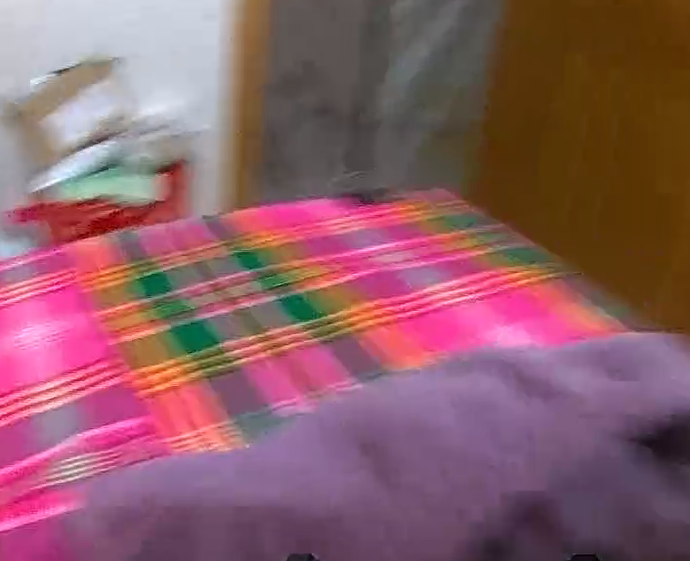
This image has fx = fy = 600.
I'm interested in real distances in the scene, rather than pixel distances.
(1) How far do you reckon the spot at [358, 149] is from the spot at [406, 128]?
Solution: Looks like 0.16 m.
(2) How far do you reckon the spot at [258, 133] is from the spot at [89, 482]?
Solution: Looks like 1.13 m.
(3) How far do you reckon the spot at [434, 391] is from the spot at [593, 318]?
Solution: Looks like 0.28 m.
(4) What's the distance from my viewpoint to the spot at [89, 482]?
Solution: Roughly 0.26 m.
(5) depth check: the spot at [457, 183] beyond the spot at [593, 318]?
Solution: Yep.
